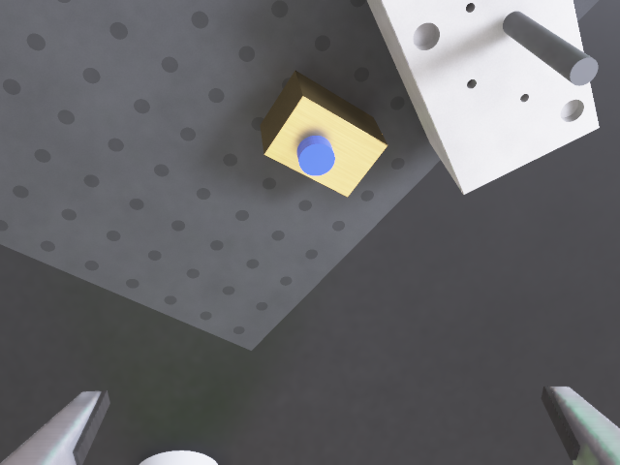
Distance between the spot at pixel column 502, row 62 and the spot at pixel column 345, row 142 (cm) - 9.9cm
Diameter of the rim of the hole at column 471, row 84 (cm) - 0.5cm
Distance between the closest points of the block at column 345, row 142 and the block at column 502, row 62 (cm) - 2.7cm
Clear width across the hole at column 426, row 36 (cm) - 1.4cm
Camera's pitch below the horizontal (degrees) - 53 degrees
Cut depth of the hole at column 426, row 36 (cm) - 0.7cm
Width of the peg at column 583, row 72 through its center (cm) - 1.2cm
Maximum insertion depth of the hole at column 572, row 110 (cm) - 0.6cm
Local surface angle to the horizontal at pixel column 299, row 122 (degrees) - 0 degrees
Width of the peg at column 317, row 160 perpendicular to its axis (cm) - 2.2cm
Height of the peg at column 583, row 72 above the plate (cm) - 6.8cm
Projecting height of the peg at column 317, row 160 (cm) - 1.1cm
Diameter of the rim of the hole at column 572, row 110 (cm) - 1.4cm
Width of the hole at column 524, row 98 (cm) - 0.5cm
